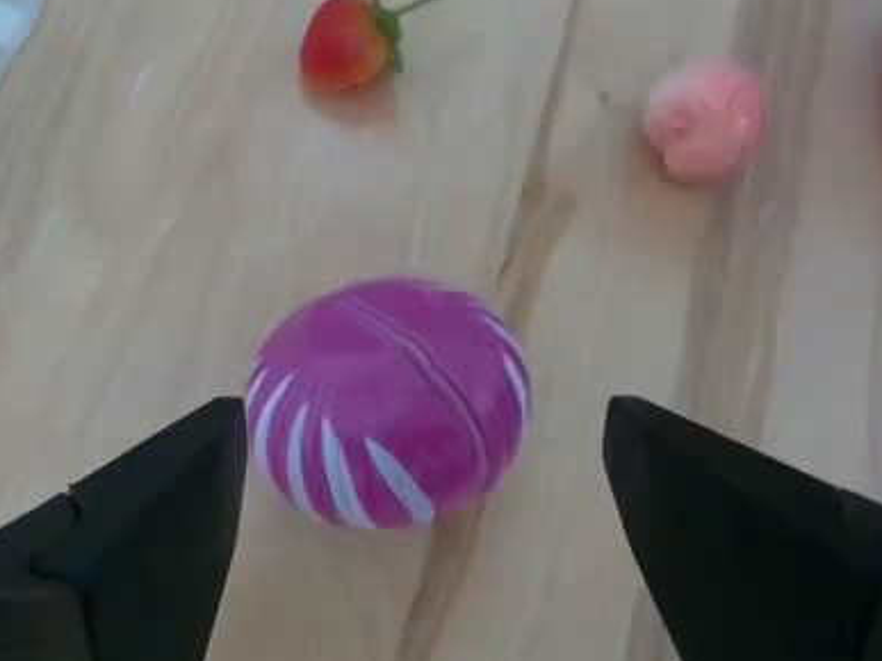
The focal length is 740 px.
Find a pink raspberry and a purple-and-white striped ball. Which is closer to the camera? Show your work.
Pink raspberry: pixel (700, 117), depth ≈ 17.7 cm
Purple-and-white striped ball: pixel (388, 402), depth ≈ 12.6 cm
Comparison: 12.6 < 17.7
Closer: purple-and-white striped ball
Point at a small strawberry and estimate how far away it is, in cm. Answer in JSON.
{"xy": [347, 39], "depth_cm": 18.6}
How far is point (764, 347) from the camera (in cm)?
18.0
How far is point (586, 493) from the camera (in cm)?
16.8
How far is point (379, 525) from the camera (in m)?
0.131
